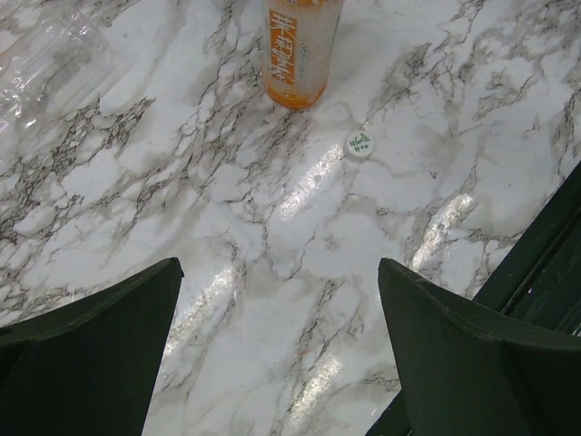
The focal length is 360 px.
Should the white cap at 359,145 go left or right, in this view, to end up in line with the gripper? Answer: left
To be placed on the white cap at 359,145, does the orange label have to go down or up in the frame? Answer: down
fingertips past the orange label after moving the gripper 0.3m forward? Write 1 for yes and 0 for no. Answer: 1
